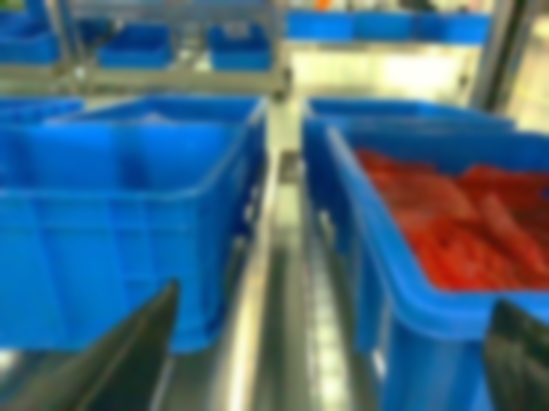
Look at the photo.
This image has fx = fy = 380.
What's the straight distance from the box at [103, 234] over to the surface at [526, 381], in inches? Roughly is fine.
Approximately 12 inches
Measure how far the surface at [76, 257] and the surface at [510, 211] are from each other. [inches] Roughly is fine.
Approximately 21 inches
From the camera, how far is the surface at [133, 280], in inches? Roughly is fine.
Approximately 13 inches
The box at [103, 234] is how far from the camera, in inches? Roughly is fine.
Approximately 12 inches
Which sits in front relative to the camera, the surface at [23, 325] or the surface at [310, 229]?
The surface at [23, 325]
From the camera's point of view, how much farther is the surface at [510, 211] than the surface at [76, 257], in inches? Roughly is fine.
Approximately 8 inches
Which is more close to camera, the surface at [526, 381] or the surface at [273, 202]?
The surface at [526, 381]
